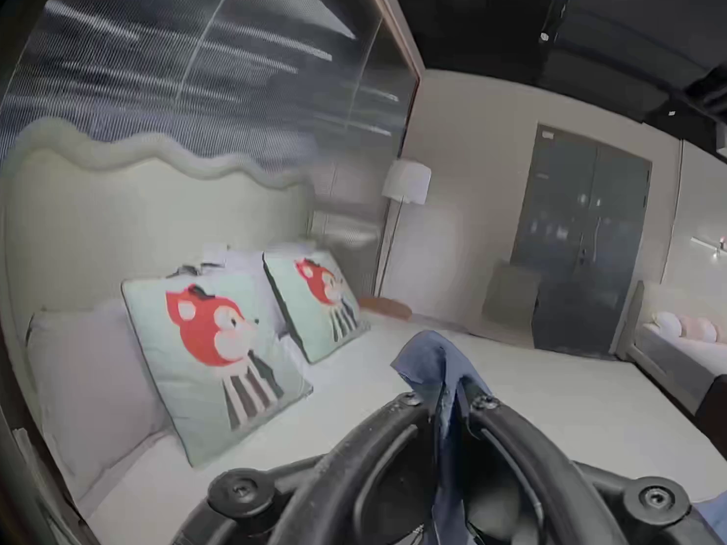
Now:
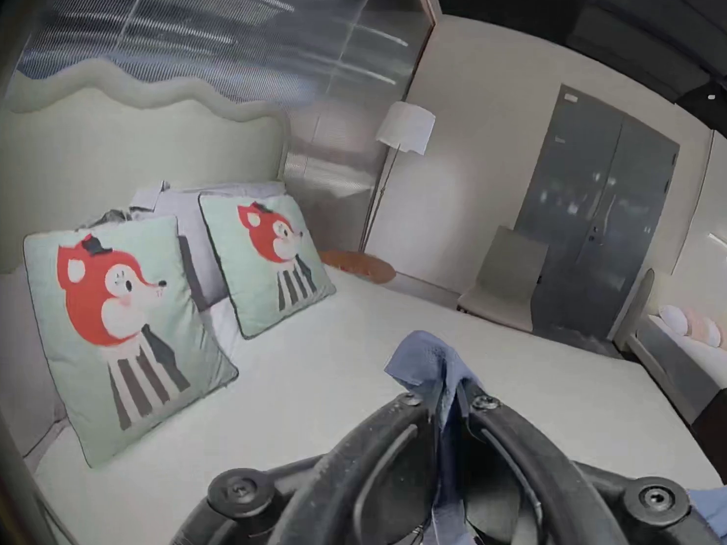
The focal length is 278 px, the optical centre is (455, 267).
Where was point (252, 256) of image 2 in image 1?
[310, 300]
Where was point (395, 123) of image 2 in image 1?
[397, 179]
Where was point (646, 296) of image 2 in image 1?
[639, 307]
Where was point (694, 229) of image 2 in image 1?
[676, 236]
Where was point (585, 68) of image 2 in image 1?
[558, 106]
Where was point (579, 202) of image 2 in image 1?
[567, 226]
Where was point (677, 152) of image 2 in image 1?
[650, 168]
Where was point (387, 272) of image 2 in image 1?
[405, 311]
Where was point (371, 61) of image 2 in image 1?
[371, 124]
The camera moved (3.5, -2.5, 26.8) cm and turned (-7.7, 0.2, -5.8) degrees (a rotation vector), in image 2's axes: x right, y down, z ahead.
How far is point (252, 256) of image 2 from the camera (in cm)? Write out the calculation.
In image 1: (310, 300)
Lens distortion: too large to triangulate
Depth ~ 62.1 cm
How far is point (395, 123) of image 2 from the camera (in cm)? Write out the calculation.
In image 1: (397, 179)
Lens distortion: too large to triangulate
Depth ~ 168.3 cm
